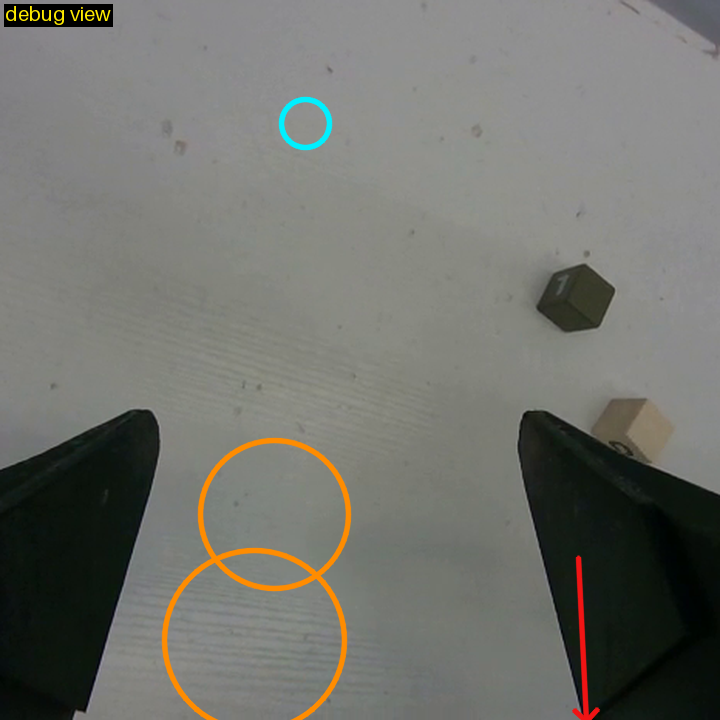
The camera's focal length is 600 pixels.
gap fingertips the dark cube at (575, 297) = 25.7 cm
